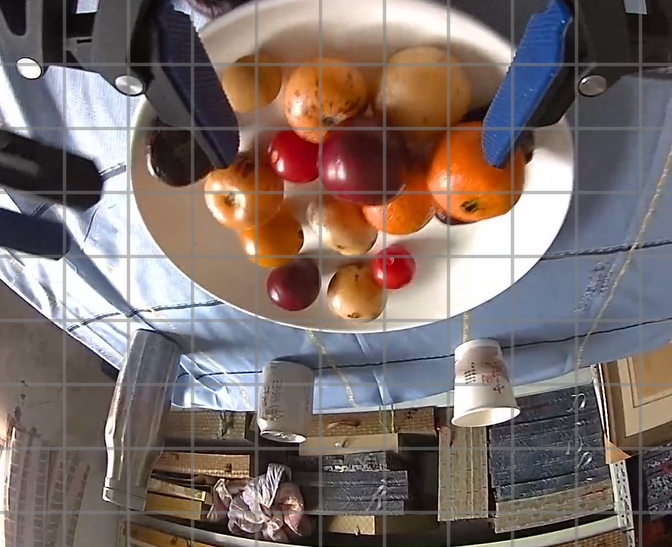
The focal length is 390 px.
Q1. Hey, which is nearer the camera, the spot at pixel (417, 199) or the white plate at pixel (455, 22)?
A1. That would be the white plate at pixel (455, 22).

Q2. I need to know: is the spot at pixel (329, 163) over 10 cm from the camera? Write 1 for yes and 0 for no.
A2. 1

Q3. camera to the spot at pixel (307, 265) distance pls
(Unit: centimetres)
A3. Roughly 27.4 cm.

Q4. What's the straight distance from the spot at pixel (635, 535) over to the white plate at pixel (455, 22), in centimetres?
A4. About 144.7 cm apart.

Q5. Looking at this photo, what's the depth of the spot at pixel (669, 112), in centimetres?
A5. It's roughly 15.8 cm from the lens.

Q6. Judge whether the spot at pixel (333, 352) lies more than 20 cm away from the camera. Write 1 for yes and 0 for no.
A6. 1

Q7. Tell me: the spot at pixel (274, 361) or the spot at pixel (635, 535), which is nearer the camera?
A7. It's the spot at pixel (274, 361).

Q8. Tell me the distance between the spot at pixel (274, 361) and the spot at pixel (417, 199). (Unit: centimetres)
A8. Roughly 32.7 cm.

